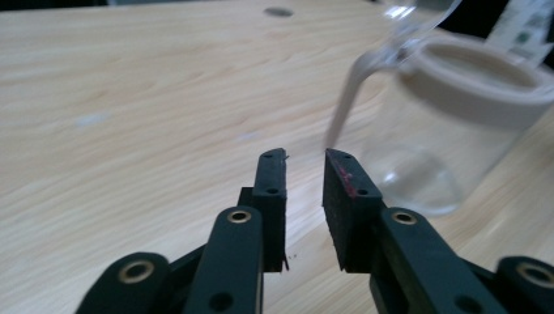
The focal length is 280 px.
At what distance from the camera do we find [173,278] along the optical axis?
0.07 meters

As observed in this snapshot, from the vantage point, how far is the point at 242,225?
0.07 metres

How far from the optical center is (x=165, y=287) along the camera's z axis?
0.06 metres

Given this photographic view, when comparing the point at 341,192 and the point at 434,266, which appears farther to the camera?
the point at 341,192

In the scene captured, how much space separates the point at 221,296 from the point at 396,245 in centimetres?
3.8

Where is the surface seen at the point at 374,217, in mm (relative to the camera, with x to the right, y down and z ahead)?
(26, 16, 75)

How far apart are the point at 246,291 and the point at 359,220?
0.04m

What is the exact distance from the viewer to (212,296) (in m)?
0.05

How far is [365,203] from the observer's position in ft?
0.24

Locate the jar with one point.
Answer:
(456, 131)

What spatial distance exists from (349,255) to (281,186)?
28 mm

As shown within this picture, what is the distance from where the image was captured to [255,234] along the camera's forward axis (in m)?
0.07

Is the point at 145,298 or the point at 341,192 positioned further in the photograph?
the point at 341,192

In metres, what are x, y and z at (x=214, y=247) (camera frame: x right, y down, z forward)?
(-0.014, 0.021, 0.065)

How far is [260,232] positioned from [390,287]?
0.114ft

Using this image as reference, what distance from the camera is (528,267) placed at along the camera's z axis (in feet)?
0.20

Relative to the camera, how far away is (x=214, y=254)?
6.3 cm
